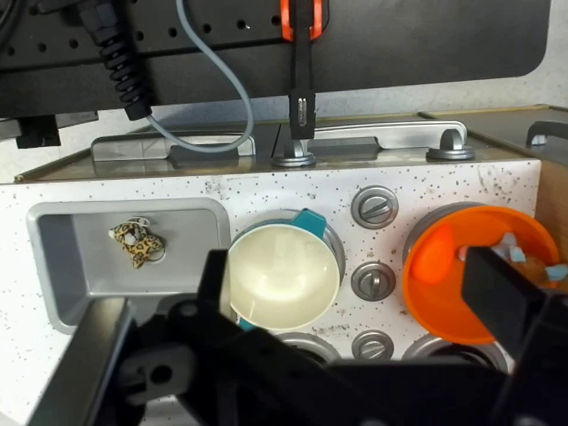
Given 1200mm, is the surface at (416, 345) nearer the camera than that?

Yes.

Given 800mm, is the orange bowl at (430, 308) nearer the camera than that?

Yes.

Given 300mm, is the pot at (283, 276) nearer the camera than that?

No.

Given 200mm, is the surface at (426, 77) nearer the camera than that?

No.

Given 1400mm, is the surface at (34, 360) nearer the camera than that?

Yes.

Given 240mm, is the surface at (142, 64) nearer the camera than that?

No.

